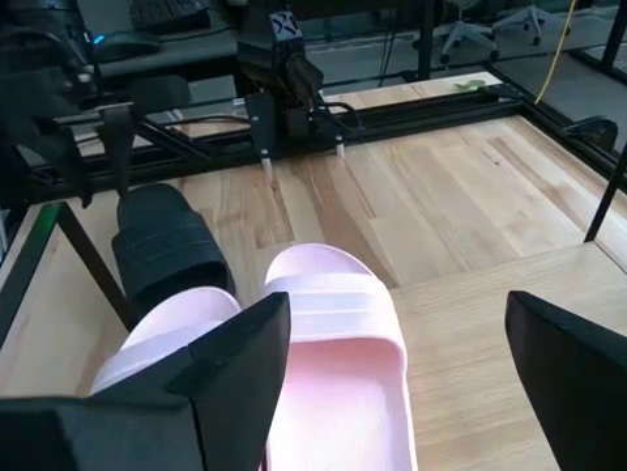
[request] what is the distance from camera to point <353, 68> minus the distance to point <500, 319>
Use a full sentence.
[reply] Point <353, 68> is more remote from the camera than point <500, 319> by 286.1 cm.
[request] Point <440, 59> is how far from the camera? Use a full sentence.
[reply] From the viewpoint of this photo, point <440, 59> is 321.2 cm away.
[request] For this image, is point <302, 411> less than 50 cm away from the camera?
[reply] yes
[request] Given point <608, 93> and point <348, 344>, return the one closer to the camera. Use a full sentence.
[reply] Of the two, point <608, 93> and point <348, 344>, the one nearest the camera is point <348, 344>.
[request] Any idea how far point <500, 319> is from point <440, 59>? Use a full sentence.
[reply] The direct distance between point <500, 319> and point <440, 59> works out to 333.8 cm.
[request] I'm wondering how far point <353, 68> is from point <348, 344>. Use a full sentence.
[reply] The real-world distance between point <348, 344> and point <353, 68> is approximately 322.1 cm.
